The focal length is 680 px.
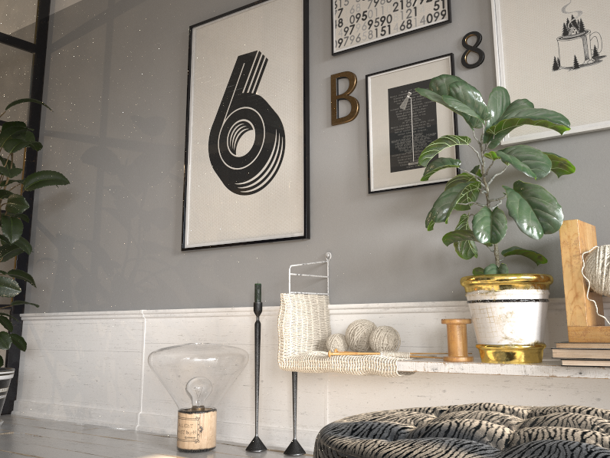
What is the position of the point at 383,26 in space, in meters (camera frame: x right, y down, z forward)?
(0.34, -0.88, 2.89)

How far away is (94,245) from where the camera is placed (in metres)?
4.02

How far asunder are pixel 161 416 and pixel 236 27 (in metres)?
2.01

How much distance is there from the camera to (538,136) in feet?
7.91

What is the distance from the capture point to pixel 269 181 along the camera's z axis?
10.5 feet

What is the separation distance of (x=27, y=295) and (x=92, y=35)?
1701 mm

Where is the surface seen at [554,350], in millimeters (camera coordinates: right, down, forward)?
(747, 361, 2045)

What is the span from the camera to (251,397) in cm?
316

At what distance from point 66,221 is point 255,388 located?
1920 millimetres

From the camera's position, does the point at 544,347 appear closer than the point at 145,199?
Yes

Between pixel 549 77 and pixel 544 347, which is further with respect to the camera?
pixel 549 77

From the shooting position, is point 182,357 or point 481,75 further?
point 182,357

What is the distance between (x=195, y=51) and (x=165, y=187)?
0.76 m

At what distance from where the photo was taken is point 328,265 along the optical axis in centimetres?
296

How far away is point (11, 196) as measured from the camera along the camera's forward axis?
3619 millimetres

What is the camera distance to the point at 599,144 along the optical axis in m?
2.31

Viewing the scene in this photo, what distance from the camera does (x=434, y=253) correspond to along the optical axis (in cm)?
266

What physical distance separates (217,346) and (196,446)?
405 millimetres

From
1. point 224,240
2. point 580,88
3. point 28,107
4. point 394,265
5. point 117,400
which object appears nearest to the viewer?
point 580,88

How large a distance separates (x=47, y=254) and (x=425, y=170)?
9.27 ft

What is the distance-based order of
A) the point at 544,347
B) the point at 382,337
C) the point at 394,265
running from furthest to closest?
the point at 394,265
the point at 382,337
the point at 544,347

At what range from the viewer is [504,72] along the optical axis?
2523 mm

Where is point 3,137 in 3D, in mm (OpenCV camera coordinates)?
(-1674, -508, 3788)
